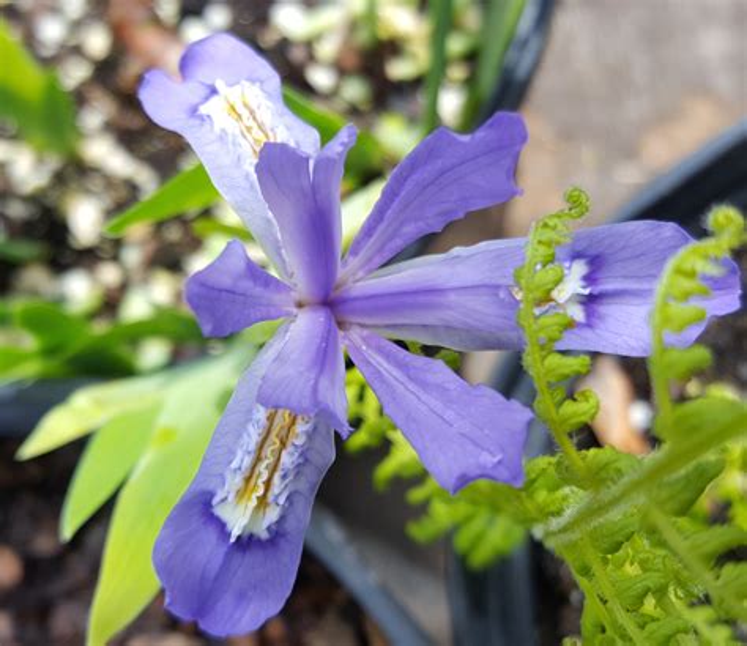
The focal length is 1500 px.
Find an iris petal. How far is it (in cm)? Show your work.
Location: (245, 560)
Opposite edges: (207, 629), (276, 342)
Size in the image = sqrt((276 - 207)^2 + (629 - 342)^2) = 295 px
Physical size: about 2.7 cm
Distance = focal length * physical size / size in the image = 1500 * 2.7 / 295 = 13.7 cm
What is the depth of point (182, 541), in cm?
13.5
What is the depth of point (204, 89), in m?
0.15
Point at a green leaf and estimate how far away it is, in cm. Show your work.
Location: (90, 412)
Opposite edges: (16, 454), (175, 371)
Size in the image = sqrt((175 - 16)^2 + (454 - 371)^2) = 179 px
Physical size: about 2.3 cm
Distance = focal length * physical size / size in the image = 1500 * 2.3 / 179 = 19.3 cm
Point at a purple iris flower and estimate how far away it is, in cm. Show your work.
Location: (358, 314)
Opposite edges: (178, 612), (495, 115)
Size in the image = sqrt((495 - 178)^2 + (612 - 115)^2) = 589 px
Physical size: about 5.5 cm
Distance = focal length * physical size / size in the image = 1500 * 5.5 / 589 = 14.0 cm
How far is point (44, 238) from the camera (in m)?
0.27
